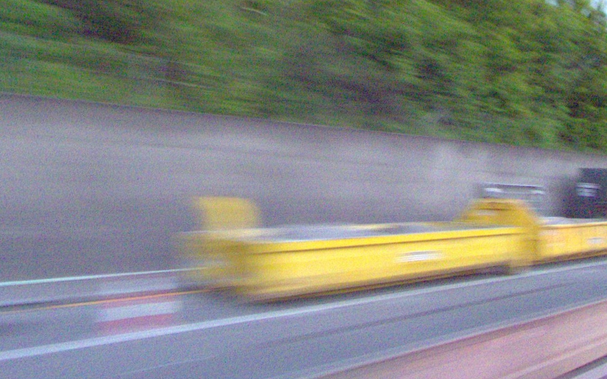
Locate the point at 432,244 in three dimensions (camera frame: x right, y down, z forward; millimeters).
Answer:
(2180, 897, 8769)

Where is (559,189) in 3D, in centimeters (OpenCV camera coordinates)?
(965, -2, 1928)

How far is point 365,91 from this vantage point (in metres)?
15.4

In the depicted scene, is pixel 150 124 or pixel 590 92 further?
pixel 590 92

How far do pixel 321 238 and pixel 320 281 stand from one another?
0.58 metres

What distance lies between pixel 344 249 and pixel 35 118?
17.8 ft

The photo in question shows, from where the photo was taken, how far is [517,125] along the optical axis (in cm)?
1944

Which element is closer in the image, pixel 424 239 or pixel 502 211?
pixel 424 239

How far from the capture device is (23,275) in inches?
335

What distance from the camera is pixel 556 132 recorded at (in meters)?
23.4

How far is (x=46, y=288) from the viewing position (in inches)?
321

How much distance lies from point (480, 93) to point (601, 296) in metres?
14.1

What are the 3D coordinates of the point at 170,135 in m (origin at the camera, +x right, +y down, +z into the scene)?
(-2.49, -0.98, 10.21)

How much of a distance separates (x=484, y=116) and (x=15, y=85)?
52.7 ft

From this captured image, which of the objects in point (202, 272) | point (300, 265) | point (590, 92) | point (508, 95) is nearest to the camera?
point (300, 265)

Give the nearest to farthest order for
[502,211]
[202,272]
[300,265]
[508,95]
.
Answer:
[300,265]
[202,272]
[502,211]
[508,95]

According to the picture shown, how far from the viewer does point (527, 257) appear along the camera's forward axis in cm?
1035

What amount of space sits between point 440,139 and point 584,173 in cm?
926

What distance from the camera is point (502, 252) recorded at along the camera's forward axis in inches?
394

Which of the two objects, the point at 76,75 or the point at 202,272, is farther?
the point at 76,75

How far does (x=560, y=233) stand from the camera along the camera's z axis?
38.3ft

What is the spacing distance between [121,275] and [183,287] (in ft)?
4.32

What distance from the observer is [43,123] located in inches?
352
